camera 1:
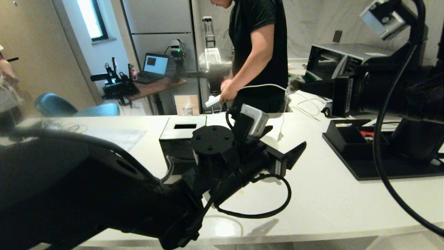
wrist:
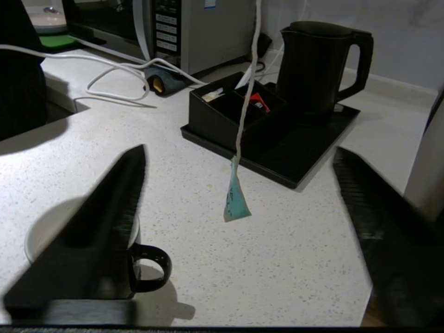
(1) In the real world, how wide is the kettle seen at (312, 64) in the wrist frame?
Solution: 17.7 cm
